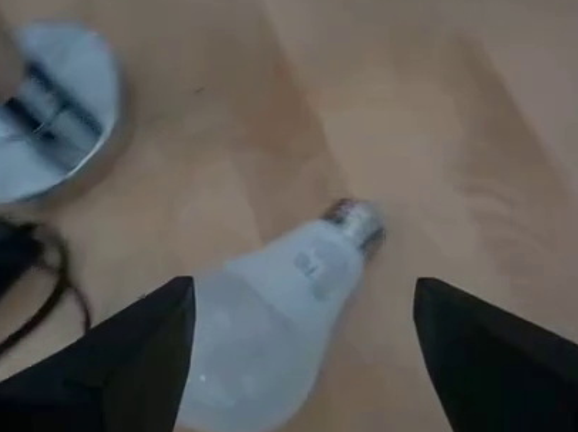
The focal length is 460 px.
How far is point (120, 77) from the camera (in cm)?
22.7
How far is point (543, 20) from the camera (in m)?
0.214
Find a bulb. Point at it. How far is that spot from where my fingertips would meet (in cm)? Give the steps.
Where the fingertips would meet: at (305, 297), depth: about 11.0 cm
Bulb: at (274, 297), depth: about 15.1 cm
Forward = object depth - fingertip depth = 15.1 - 11.0 = 4.1 cm
Right of the fingertips: about -0.6 cm
Down from the fingertips: about 0.7 cm
Straight-line distance = sqrt(forward^2 + right^2 + down^2) = sqrt(4.1^2 + (-0.6)^2 + 0.7^2) = 4.2 cm
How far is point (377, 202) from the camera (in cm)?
19.8
